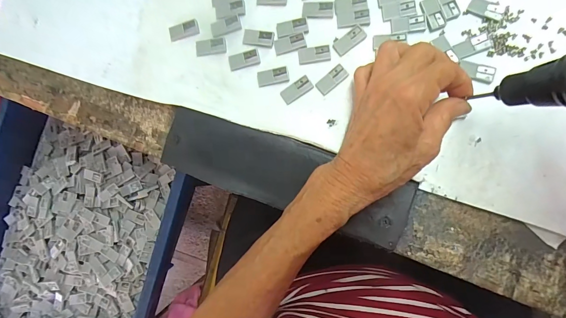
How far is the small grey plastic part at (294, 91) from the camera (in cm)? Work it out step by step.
Endpoints: (283, 100), (310, 81)
Physical size ≈ 2.9 cm
Size in pixels = sqrt((310 - 283)^2 + (100 - 81)^2) = 33 px
Focal length ≈ 300 px
Distance from the camera = focal length * physical size / size in pixels = 300 * 2.9 / 33 = 26.4 cm
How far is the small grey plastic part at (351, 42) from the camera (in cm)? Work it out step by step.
Endpoints: (335, 51), (363, 29)
Physical size ≈ 3.1 cm
Size in pixels = sqrt((363 - 335)^2 + (51 - 29)^2) = 36 px
Distance from the camera = focal length * physical size / size in pixels = 300 * 3.1 / 36 = 25.8 cm
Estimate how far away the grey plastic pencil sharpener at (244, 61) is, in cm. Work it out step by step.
Endpoints: (229, 64), (258, 56)
Physical size ≈ 2.8 cm
Size in pixels = sqrt((258 - 229)^2 + (64 - 56)^2) = 30 px
Distance from the camera = focal length * physical size / size in pixels = 300 * 2.8 / 30 = 28.0 cm
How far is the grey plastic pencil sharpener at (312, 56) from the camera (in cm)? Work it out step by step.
Endpoints: (298, 57), (330, 52)
Physical size ≈ 2.8 cm
Size in pixels = sqrt((330 - 298)^2 + (57 - 52)^2) = 32 px
Distance from the camera = focal length * physical size / size in pixels = 300 * 2.8 / 32 = 26.2 cm
